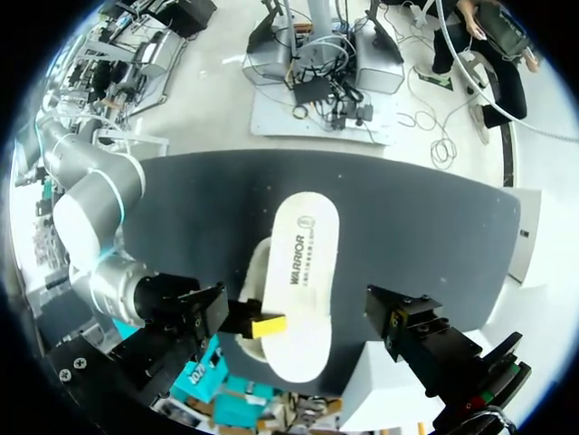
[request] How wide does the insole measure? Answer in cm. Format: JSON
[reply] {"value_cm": 6.9}
